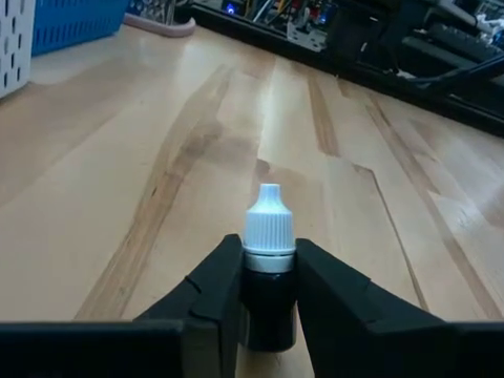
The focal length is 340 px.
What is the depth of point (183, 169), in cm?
18.3
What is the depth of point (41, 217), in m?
0.130
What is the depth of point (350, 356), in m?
0.063
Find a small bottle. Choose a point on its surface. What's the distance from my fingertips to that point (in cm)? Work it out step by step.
Where the fingertips would meet: at (267, 251), depth ≈ 11.0 cm
Small bottle: at (269, 243), depth ≈ 9.4 cm
Forward = object depth − fingertip depth = 9.4 − 11.0 = -1.6 cm
Right of the fingertips ≈ -0.1 cm
Down from the fingertips ≈ -0.5 cm
Total distance = √(forward² + right² + down²) = √((-1.6)² + (-0.1)² + (-0.5)²) = 1.7 cm
